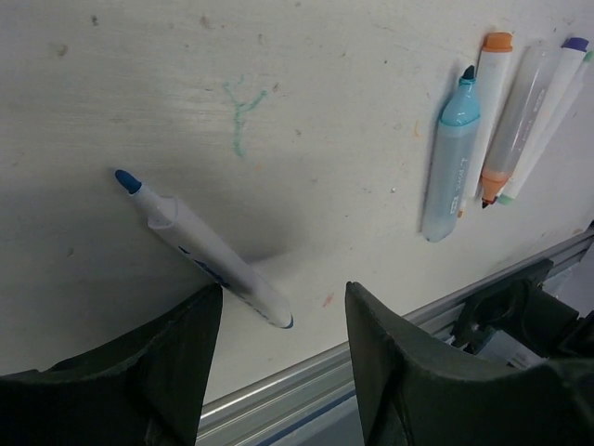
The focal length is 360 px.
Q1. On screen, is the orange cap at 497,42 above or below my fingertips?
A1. Above.

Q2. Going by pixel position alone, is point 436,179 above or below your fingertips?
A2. Above.

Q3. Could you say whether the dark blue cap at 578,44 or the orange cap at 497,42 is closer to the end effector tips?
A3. The orange cap.

